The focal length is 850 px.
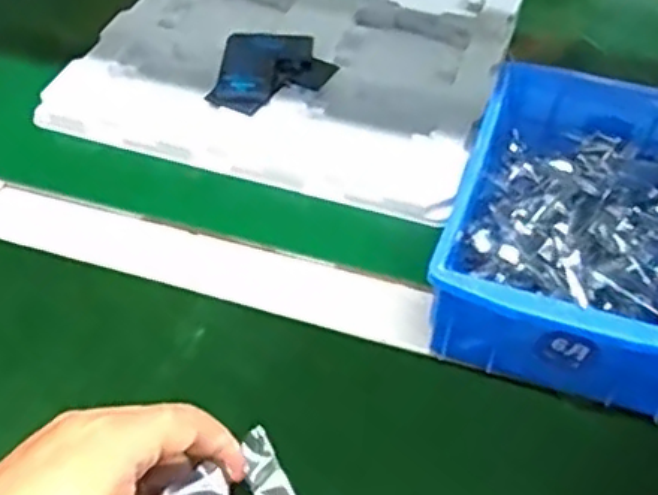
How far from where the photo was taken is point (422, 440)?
0.394m

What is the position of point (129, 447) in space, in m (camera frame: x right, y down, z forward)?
(-0.072, 0.072, 0.305)

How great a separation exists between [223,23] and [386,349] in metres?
0.328

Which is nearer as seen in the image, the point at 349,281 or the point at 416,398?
the point at 416,398

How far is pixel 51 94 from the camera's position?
0.561 metres

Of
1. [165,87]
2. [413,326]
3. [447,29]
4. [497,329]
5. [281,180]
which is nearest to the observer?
[497,329]

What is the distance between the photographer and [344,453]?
0.389m

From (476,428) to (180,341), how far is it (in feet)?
0.501

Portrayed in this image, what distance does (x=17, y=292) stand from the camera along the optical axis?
1.474 feet

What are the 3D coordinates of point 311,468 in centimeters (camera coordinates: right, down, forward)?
(-0.8, 10.0, 38.5)

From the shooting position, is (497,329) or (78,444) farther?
(497,329)

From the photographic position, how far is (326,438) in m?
0.394

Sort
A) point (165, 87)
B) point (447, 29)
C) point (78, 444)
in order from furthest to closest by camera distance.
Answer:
1. point (447, 29)
2. point (165, 87)
3. point (78, 444)

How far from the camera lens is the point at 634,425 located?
16.00 inches

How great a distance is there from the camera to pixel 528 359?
410 mm

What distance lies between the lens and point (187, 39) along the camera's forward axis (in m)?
0.628

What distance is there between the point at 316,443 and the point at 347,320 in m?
0.078

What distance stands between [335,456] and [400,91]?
0.960 feet

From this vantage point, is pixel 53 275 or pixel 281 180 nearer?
pixel 53 275

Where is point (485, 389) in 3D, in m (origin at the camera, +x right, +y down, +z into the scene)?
(0.076, 0.069, 0.415)

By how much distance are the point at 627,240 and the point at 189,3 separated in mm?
391

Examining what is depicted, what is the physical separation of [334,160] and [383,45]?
14.2cm

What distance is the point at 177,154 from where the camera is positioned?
1.739ft
